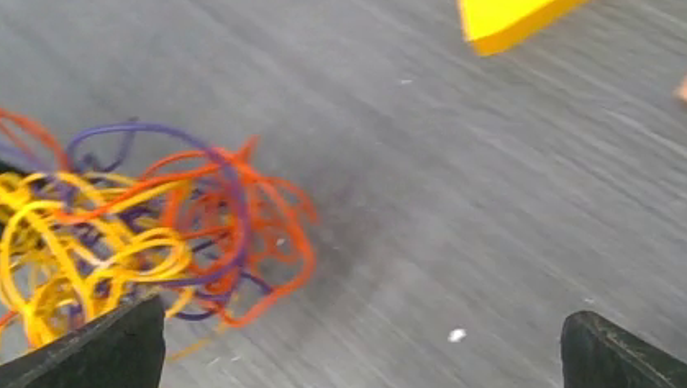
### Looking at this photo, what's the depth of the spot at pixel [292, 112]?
290 millimetres

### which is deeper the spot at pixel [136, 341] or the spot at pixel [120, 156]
the spot at pixel [120, 156]

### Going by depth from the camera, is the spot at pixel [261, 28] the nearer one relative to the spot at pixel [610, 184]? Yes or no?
no

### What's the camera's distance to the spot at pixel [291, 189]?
281 millimetres

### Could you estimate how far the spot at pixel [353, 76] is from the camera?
281 millimetres

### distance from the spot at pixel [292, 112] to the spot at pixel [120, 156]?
91 millimetres

